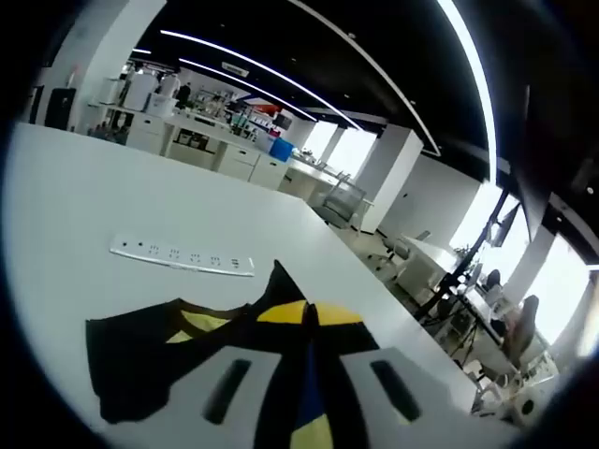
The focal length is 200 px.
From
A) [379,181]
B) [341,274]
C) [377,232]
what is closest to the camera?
[341,274]

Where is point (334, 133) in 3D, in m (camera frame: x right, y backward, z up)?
(0.801, -5.483, 2.651)

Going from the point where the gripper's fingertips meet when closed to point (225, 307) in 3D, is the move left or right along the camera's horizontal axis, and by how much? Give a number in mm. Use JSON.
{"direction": "left", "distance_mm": 126}

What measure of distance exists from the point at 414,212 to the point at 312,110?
409.7 centimetres

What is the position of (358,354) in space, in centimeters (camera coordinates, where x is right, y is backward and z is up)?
(1.9, -6.1, -5.1)

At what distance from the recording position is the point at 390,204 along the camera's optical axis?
13.836 ft

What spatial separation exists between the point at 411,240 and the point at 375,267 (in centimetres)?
94.8

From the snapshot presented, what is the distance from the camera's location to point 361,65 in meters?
2.421

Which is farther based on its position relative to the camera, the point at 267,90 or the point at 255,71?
the point at 267,90

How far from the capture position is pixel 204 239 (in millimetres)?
382

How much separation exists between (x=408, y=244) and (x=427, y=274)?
0.777 meters

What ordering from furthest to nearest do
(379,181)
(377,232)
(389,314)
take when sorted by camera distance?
(377,232)
(379,181)
(389,314)

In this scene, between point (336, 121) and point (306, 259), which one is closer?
point (306, 259)

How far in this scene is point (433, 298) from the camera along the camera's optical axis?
25.59 inches

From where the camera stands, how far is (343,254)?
667 mm

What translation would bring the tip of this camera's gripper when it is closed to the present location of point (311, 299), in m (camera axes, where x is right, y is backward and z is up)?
(0.009, -0.262, -0.110)

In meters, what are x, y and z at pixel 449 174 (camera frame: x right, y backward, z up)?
(3.285, -3.630, 1.097)

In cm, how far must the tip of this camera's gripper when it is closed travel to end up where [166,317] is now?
20.7

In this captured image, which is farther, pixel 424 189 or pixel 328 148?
pixel 328 148

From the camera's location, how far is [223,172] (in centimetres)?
202.7

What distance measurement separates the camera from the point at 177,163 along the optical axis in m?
0.661

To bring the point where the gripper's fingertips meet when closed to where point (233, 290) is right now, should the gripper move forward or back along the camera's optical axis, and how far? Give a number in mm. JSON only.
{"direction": "forward", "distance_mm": 185}

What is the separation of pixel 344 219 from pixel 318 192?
2.493 feet

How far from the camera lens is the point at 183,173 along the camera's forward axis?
2.007ft

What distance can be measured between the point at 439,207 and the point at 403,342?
14.422ft

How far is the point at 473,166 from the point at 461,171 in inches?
13.25

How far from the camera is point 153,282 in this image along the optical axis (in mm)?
224
